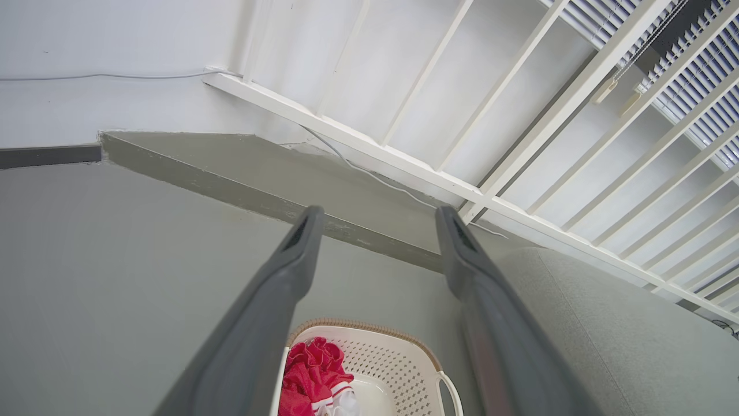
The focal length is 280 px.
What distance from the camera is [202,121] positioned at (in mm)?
732

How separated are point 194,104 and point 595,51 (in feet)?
3.876

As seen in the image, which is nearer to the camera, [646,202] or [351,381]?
[351,381]

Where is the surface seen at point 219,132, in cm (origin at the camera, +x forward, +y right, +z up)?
(79.0, -42.0, 18.8)

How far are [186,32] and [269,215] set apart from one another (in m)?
0.442

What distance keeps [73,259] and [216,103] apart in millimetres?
453

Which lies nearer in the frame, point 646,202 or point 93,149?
point 93,149

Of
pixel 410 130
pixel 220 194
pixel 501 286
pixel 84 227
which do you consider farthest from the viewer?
pixel 410 130

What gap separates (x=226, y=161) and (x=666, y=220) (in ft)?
4.982

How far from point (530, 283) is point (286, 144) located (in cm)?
78.8

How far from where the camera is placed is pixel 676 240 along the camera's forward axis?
108.2 cm

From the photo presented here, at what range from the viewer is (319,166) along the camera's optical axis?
0.912 metres

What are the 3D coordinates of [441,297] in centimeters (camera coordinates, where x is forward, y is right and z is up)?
(83.1, 21.4, -29.0)

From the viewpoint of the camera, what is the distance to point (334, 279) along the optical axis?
69.8 centimetres

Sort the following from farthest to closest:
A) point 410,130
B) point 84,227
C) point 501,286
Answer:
point 410,130 > point 84,227 > point 501,286

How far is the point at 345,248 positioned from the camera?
0.795 meters

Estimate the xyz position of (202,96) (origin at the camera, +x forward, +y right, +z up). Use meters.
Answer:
(0.683, -0.408, 0.253)

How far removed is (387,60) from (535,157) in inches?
25.57

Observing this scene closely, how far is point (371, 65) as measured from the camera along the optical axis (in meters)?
0.886

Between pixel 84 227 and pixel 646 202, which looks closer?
pixel 84 227

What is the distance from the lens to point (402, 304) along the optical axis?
29.13 inches

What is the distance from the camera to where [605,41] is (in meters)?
0.706

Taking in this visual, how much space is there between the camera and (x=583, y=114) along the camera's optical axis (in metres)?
0.935
